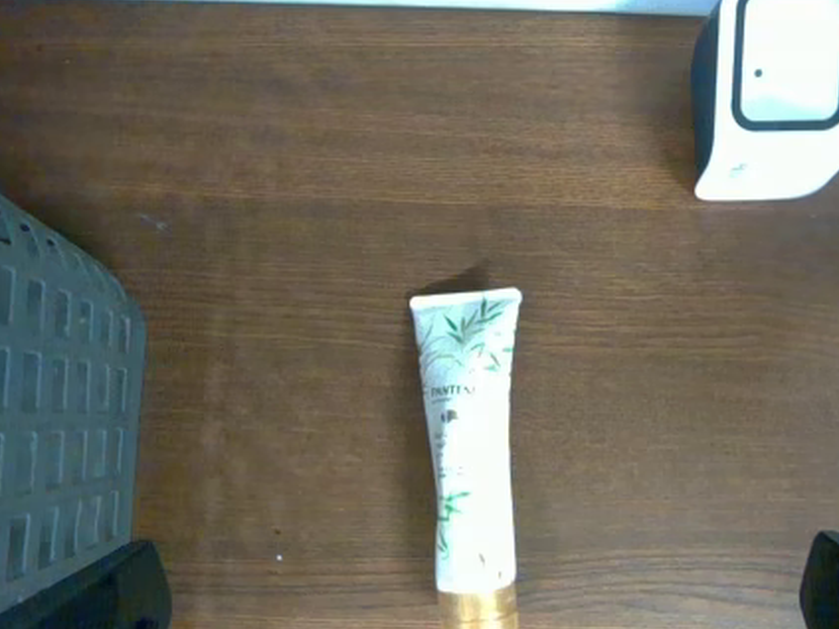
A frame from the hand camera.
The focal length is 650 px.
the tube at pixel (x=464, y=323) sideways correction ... left 1.8 cm
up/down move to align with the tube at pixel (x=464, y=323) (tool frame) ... down 9.7 cm
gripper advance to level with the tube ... 30.7 cm
